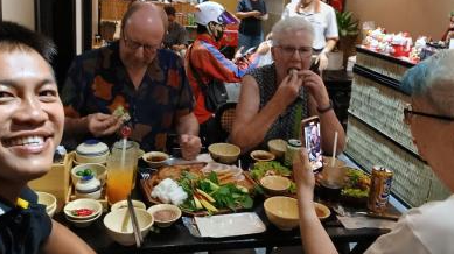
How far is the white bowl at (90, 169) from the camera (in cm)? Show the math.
Edges: (70, 174), (106, 172)
True size ≈ 13.2 cm
Size in the image = √((106 − 70)² + (174 − 172)²) = 36 px
Focal length ≈ 410 px
Depth = focal length × true size ÷ size in the image = 410 × 13.2 ÷ 36 = 150.3 cm
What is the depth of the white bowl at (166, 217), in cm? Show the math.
Edges: (147, 211), (181, 211)
True size ≈ 11.0 cm
Size in the image = 181 − 147 = 34 px
Depth = focal length × true size ÷ size in the image = 410 × 11.0 ÷ 34 = 132.6 cm
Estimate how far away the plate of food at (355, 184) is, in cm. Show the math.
Edges: (359, 169), (351, 205)
True size ≈ 14.2 cm
Size in the image = √((359 − 351)² + (205 − 169)²) = 37 px
Depth = focal length × true size ÷ size in the image = 410 × 14.2 ÷ 37 = 157.4 cm
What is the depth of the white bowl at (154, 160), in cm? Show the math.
Edges: (142, 161), (170, 156)
True size ≈ 11.6 cm
Size in the image = √((170 − 142)² + (161 − 156)²) = 28 px
Depth = focal length × true size ÷ size in the image = 410 × 11.6 ÷ 28 = 169.9 cm
